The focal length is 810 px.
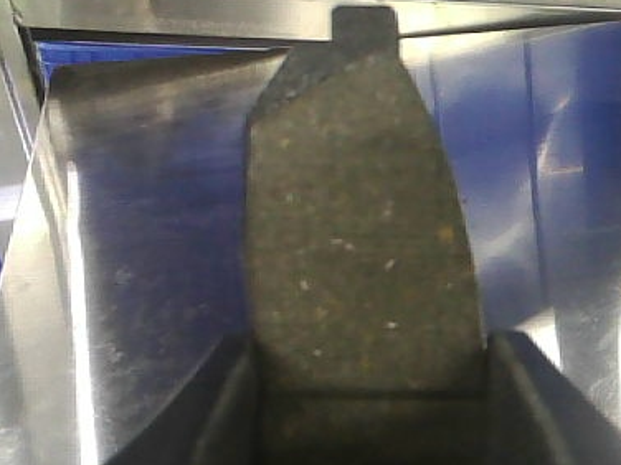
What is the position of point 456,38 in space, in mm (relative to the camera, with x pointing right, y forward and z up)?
(118, 644, 157)

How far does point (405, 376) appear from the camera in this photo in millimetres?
116

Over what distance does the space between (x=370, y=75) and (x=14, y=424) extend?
1.028 feet

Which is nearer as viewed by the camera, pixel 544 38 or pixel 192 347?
pixel 192 347

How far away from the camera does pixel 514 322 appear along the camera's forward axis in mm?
410

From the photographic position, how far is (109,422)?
14.91 inches

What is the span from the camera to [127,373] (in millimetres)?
399

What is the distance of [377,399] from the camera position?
0.12 meters

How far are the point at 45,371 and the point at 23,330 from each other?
32 mm

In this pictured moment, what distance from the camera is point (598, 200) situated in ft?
1.58

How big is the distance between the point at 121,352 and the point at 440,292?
1.035 ft

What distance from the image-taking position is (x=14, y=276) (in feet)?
1.49

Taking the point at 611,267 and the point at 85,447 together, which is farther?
the point at 611,267

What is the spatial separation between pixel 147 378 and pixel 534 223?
0.23 m

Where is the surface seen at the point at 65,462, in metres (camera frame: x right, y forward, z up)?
(-0.103, 0.365, -0.097)

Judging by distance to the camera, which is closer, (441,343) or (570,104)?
(441,343)

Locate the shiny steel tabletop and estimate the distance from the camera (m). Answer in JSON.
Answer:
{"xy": [610, 203], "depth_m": 0.480}

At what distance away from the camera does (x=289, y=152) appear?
11.9 cm
